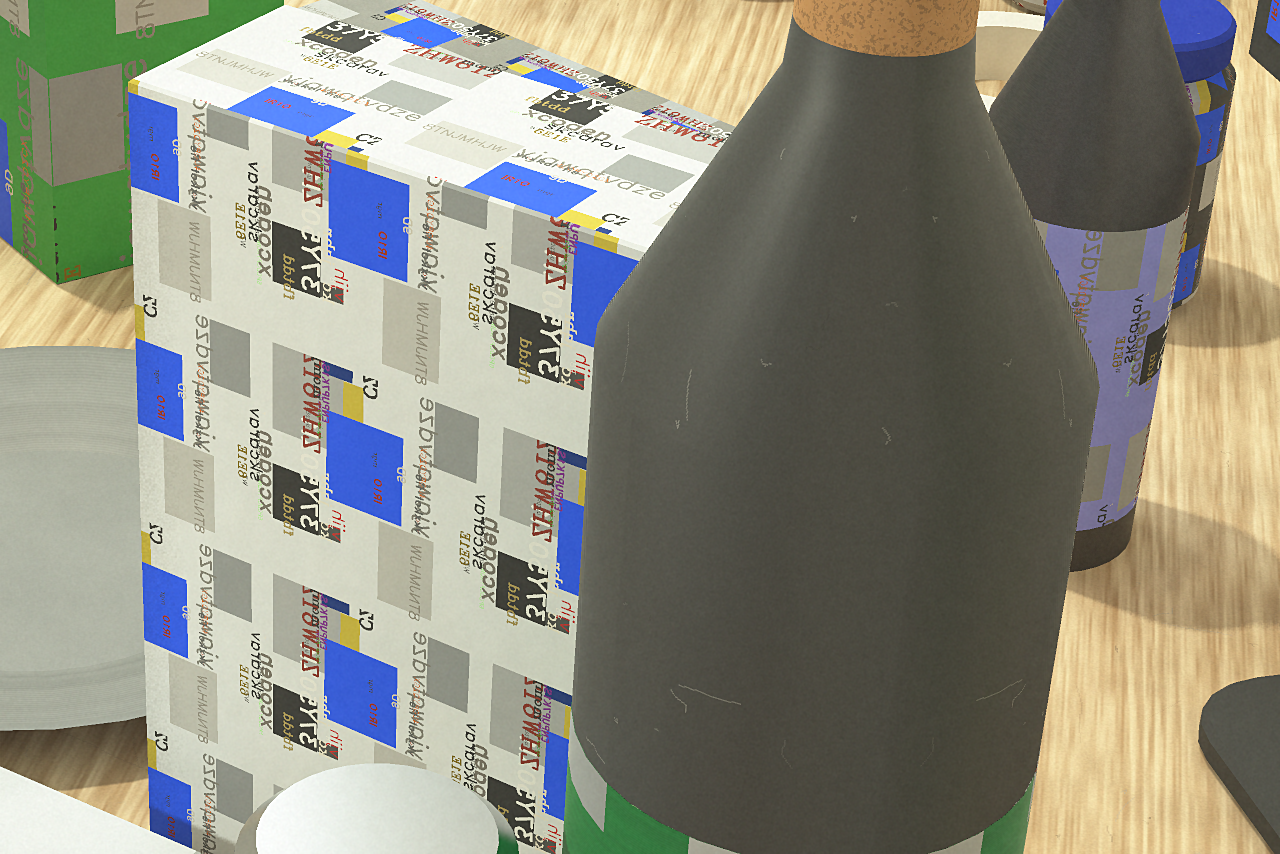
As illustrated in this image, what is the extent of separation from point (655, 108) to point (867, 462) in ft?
1.986

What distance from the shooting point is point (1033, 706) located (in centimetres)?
51.2

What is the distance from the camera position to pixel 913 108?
46.1 cm

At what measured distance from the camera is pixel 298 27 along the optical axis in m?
0.663

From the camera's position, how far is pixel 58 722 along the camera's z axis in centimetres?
75.3

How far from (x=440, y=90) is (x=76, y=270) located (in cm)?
39.0

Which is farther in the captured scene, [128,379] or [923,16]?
[128,379]

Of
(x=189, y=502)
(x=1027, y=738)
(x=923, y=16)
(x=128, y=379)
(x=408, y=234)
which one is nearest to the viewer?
(x=923, y=16)

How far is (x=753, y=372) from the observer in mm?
467

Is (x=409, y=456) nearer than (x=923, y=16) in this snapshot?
No

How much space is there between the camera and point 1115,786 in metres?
0.785

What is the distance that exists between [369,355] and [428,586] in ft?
0.185

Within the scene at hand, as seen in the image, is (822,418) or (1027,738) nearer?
(822,418)

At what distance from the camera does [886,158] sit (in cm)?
46.1

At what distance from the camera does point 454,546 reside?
0.639m

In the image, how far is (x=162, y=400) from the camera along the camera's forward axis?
669 millimetres

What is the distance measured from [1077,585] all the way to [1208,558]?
0.047 m

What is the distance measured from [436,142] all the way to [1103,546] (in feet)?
1.105

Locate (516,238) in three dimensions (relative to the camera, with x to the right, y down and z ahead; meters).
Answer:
(-0.025, -0.039, 0.593)

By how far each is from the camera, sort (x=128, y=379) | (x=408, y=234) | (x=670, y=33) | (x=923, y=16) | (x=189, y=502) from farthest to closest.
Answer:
(x=670, y=33) > (x=128, y=379) > (x=189, y=502) > (x=408, y=234) > (x=923, y=16)

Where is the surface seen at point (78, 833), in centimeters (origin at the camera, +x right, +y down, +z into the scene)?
(-13.6, 9.8, 69.7)

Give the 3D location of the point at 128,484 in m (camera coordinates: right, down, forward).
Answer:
(-0.156, 0.018, 0.879)

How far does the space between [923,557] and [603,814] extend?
0.088 m
